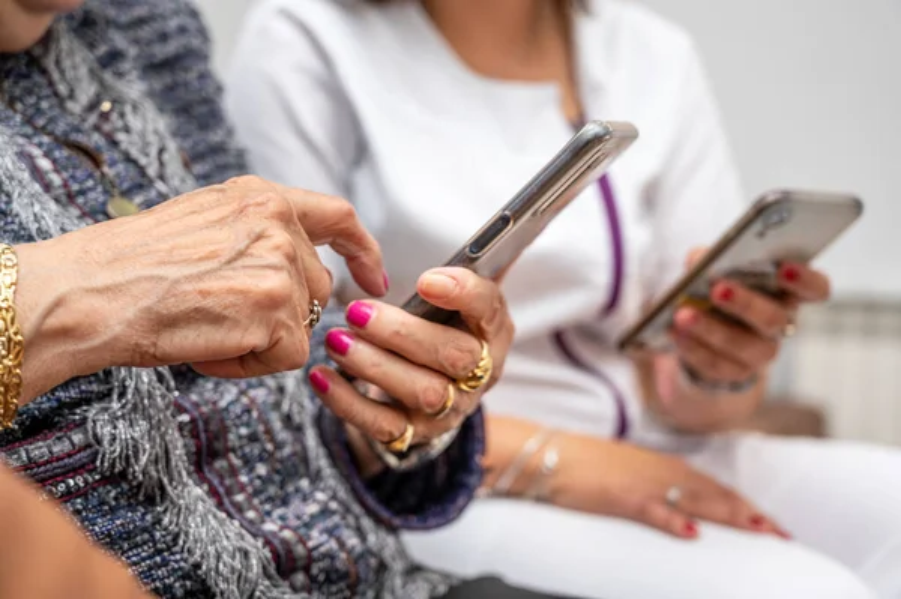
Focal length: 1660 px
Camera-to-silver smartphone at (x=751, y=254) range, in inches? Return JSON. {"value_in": 33.5}
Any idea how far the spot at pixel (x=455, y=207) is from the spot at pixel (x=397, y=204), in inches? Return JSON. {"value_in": 1.3}
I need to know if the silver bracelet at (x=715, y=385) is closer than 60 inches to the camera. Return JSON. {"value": true}
